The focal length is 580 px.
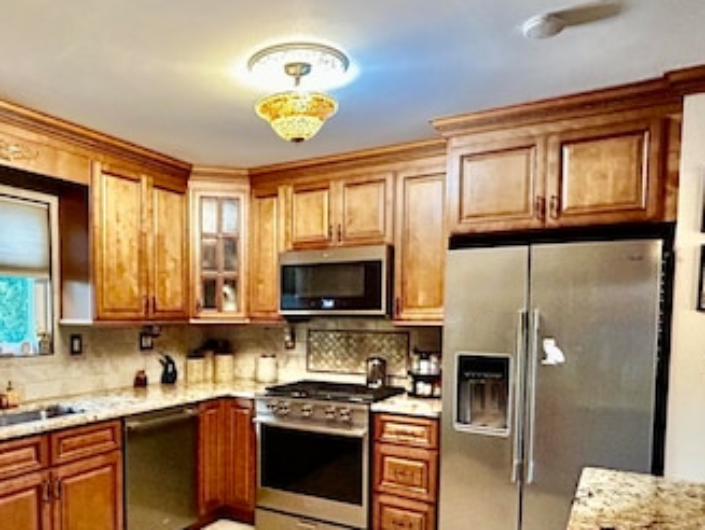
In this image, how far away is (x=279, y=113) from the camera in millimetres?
2326

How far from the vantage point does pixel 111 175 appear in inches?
130

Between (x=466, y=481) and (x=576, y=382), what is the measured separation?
73cm

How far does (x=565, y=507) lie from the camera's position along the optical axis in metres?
2.71

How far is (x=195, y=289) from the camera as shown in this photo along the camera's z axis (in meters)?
3.81

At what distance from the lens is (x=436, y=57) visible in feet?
7.90

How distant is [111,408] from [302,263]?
1.46m

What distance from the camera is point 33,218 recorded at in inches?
123

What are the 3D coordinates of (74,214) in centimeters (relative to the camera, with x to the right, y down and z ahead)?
(-161, -28, 320)

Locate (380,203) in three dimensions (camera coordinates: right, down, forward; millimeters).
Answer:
(135, -336, 3628)

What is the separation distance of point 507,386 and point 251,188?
2.14 m

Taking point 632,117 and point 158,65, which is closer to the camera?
point 158,65

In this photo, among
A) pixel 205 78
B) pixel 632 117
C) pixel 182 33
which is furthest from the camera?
pixel 632 117

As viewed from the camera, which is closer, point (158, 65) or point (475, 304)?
point (158, 65)

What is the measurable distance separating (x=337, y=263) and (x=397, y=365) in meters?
0.81

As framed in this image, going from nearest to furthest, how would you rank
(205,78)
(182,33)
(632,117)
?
(182,33) < (205,78) < (632,117)

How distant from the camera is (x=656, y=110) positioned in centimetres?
287

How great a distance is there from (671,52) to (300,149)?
1.89 metres

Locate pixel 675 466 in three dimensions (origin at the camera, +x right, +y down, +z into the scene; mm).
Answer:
(1359, 887, 2607)

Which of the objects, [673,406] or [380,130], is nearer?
[673,406]

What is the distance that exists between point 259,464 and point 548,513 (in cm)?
166

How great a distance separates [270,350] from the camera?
4.27m

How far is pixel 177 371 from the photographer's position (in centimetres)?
405
